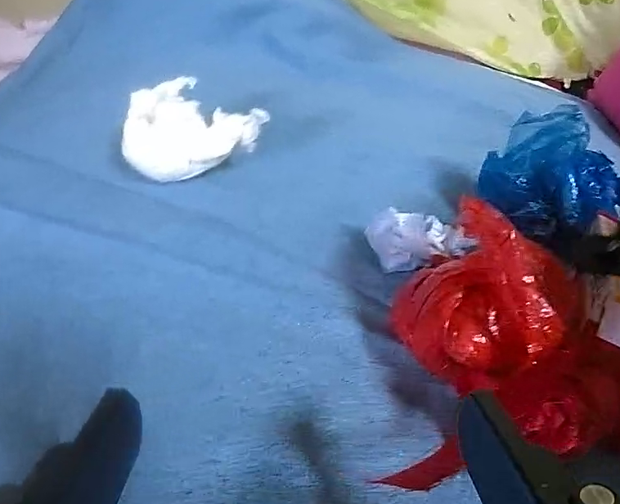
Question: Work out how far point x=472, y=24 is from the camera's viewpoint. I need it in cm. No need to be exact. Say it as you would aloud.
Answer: seventy centimetres

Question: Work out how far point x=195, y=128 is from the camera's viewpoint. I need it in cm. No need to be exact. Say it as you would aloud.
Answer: twenty-six centimetres

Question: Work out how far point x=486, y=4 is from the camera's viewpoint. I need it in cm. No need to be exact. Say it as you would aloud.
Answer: seventy centimetres

